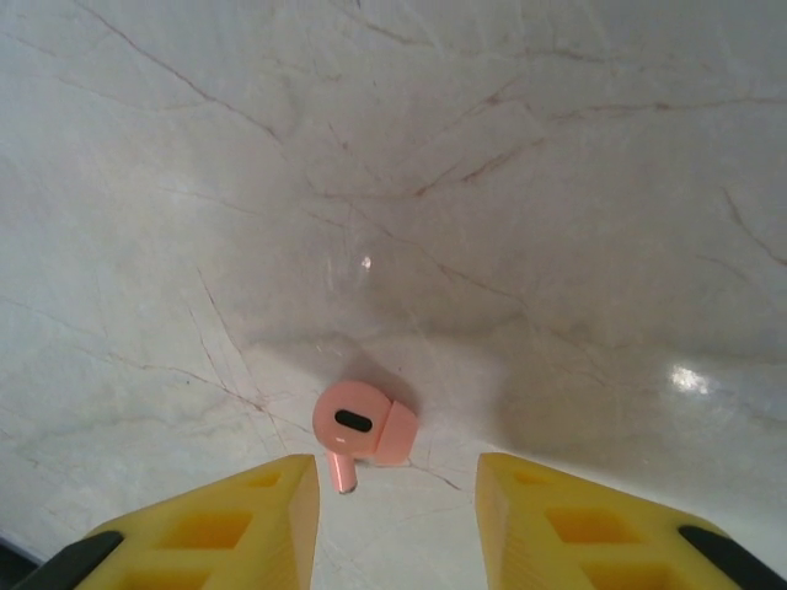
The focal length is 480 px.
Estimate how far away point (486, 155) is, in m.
0.07
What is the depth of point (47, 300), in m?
0.13
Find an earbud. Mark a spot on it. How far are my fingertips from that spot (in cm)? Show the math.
Where the fingertips would meet: pixel (395, 478), depth: about 9.3 cm
Earbud: pixel (359, 424), depth: about 9.6 cm
Forward = object depth - fingertip depth = 9.6 - 9.3 = 0.3 cm
Right of the fingertips: about -0.7 cm
Down from the fingertips: about -1.0 cm
Total distance = sqrt(forward^2 + right^2 + down^2) = sqrt(0.3^2 + (-0.7)^2 + (-1.0)^2) = 1.3 cm
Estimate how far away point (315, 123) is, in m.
0.08
